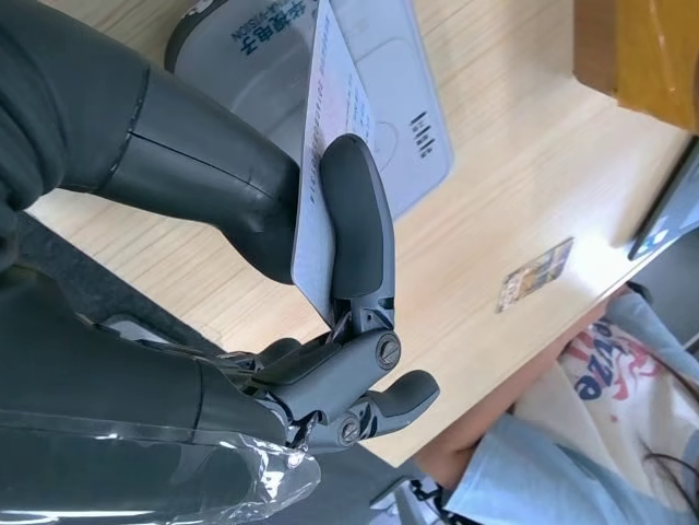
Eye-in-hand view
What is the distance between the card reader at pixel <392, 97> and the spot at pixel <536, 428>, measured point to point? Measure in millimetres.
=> Around 647 mm.
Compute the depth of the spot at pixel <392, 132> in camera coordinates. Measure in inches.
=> Roughly 7.6 in.
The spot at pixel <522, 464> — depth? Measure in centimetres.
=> I'd say 65.3 cm.
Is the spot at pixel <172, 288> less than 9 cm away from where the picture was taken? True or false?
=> false
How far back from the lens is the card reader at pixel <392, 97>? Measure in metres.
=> Roughly 0.181 m from the viewpoint.
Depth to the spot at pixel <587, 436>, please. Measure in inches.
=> The spot at pixel <587, 436> sits about 26.0 in away.
